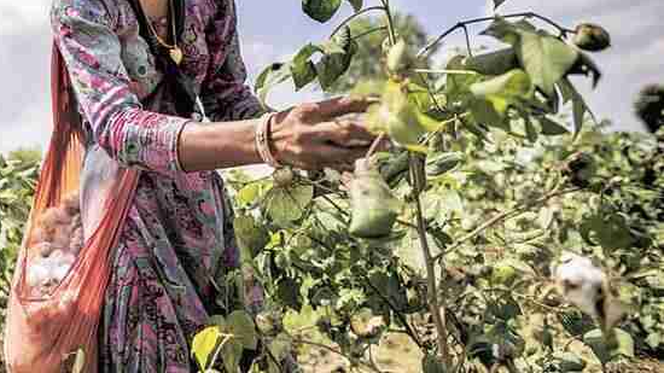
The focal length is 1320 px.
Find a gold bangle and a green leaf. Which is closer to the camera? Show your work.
Gold bangle: at (264, 140), depth: about 167.0 cm
Green leaf: at (536, 52), depth: about 145.3 cm
Compare the depths: 145.3 < 167.0
Closer: green leaf
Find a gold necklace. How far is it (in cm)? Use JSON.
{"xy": [174, 34], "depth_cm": 221.2}
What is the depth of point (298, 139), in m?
1.626
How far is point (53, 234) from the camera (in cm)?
218.2
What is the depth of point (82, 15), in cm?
198.6
